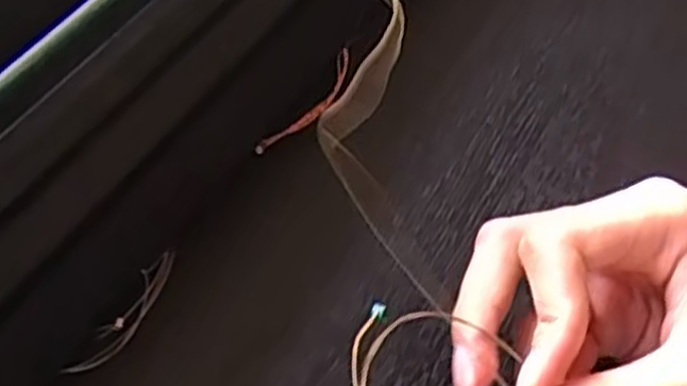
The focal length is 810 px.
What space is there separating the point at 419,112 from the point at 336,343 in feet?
0.337

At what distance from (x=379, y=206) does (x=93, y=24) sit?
0.121 meters

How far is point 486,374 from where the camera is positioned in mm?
229

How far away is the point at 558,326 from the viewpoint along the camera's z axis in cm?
22.4

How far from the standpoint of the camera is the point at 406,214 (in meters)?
0.307

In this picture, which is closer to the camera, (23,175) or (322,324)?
(23,175)

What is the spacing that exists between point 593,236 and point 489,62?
0.449 ft

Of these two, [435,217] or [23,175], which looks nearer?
[23,175]

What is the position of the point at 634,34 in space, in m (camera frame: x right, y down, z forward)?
(0.134, -0.073, 0.374)

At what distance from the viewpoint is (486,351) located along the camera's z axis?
0.757 ft

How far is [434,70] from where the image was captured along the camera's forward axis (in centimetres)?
34.1

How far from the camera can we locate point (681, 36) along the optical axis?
14.85 inches

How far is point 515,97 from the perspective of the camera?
0.344 metres

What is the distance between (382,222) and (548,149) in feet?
0.266

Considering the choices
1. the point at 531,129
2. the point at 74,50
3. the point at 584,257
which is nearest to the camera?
the point at 584,257

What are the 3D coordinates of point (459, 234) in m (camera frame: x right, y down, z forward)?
(0.044, 0.016, 0.308)

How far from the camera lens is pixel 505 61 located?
13.94 inches

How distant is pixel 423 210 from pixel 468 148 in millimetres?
37

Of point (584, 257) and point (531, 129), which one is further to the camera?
point (531, 129)

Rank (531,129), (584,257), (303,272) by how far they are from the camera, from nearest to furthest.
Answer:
(584,257)
(303,272)
(531,129)

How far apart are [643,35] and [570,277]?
19.1 cm

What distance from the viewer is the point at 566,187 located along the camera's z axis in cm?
32.5

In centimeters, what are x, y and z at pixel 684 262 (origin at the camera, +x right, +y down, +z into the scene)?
(10.2, 2.1, 24.3)
